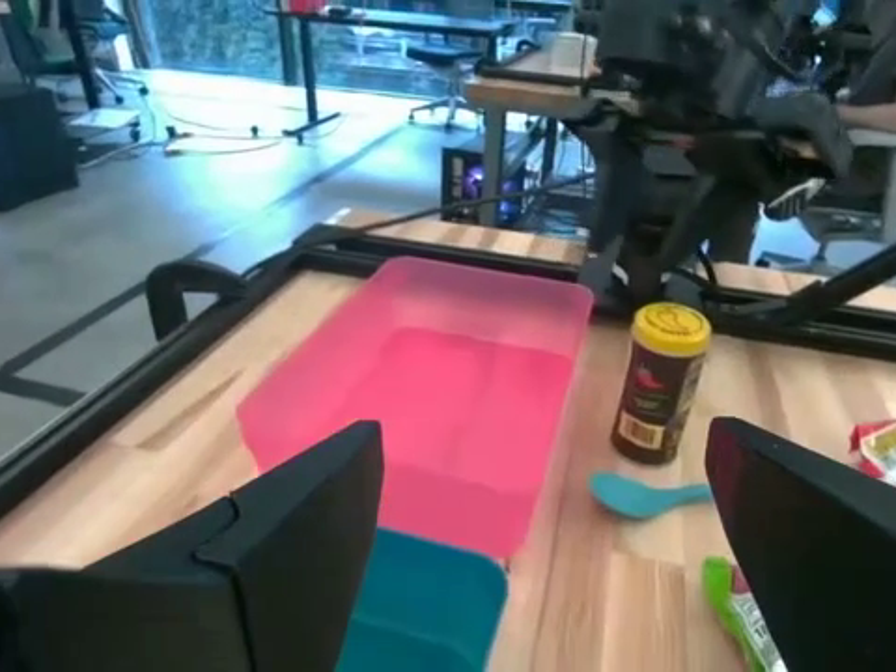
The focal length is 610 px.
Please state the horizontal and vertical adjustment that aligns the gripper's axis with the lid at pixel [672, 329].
right 99 mm, down 69 mm
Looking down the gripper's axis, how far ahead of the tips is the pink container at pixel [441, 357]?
402 mm
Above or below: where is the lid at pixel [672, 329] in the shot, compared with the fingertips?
above
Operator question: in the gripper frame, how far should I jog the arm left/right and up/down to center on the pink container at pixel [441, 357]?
left 64 mm, down 140 mm
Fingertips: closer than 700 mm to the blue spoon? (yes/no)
yes
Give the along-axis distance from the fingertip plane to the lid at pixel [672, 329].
270 mm
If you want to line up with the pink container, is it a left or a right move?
left
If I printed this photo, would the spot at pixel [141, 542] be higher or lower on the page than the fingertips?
lower
